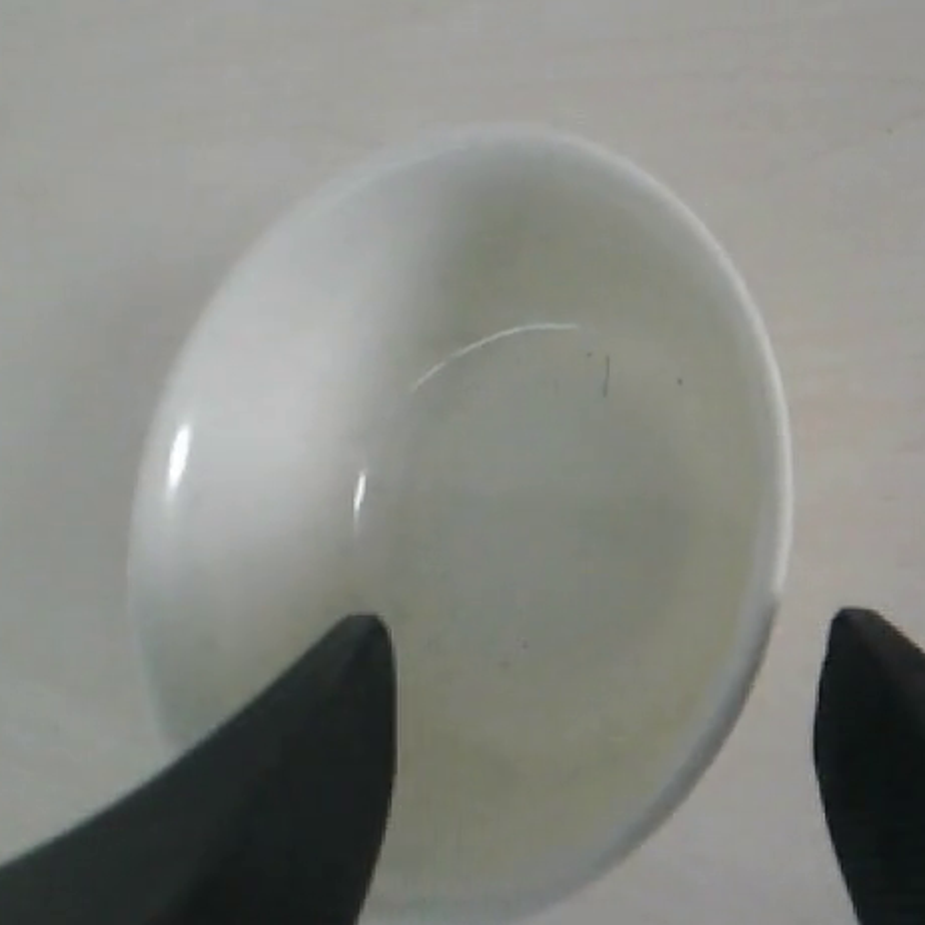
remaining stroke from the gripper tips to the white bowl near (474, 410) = 10.3 cm.
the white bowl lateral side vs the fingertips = Left.
